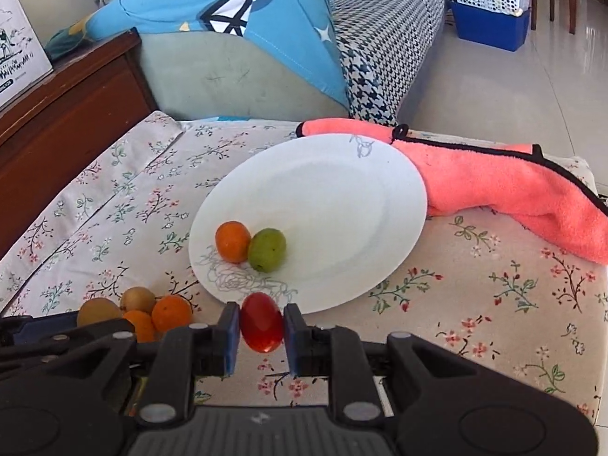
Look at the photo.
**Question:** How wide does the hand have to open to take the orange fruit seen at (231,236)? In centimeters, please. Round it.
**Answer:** Roughly 3 centimeters.

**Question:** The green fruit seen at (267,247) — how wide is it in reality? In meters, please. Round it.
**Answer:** Roughly 0.03 meters.

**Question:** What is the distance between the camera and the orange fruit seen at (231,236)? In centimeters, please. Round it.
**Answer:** Roughly 27 centimeters.

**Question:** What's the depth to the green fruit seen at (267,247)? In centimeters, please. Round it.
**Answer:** Roughly 26 centimeters.

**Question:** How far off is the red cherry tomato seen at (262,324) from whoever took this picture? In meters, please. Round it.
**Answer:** Roughly 0.13 meters.

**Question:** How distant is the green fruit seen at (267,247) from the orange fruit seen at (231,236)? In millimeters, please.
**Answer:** Roughly 33 millimeters.

